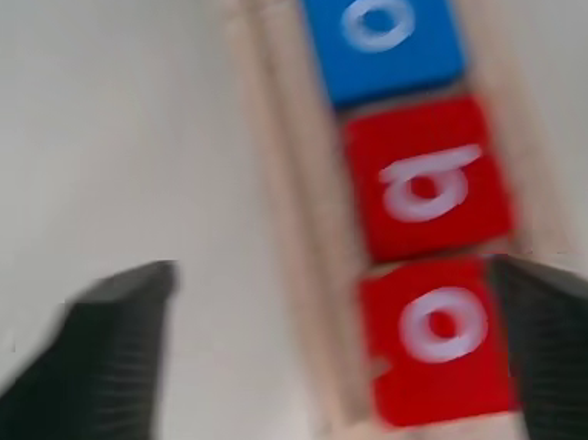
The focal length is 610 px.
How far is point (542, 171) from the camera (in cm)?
12.8
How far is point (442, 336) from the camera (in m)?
0.109
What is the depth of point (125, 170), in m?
0.147
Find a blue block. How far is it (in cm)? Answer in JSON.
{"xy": [380, 22], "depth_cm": 12.6}
